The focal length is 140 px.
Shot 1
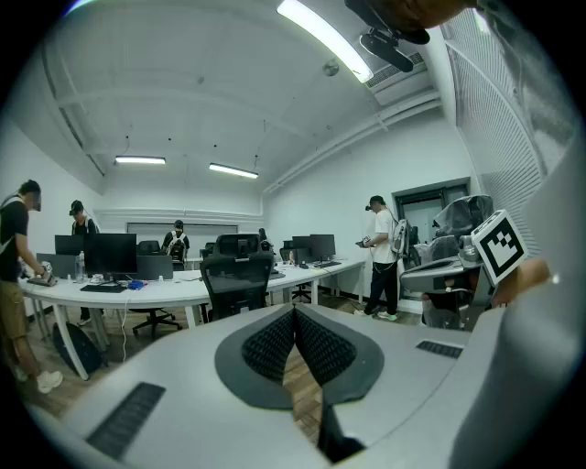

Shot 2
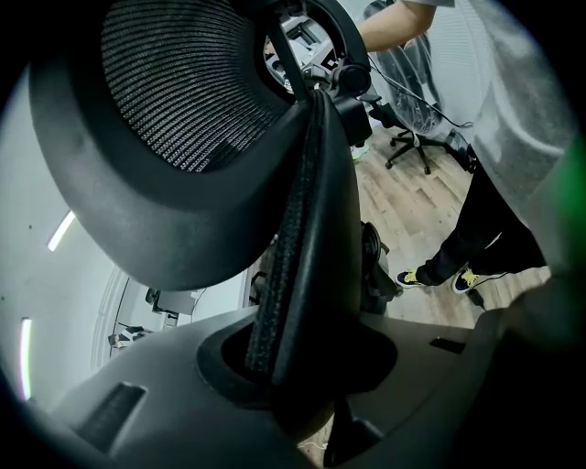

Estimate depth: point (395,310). 0.70 m
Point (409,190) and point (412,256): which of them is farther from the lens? Point (409,190)
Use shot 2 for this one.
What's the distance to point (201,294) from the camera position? 0.80 m
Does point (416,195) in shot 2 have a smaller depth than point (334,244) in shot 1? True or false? True
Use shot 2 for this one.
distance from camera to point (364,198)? 1.21 m
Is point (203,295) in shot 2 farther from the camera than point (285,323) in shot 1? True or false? True
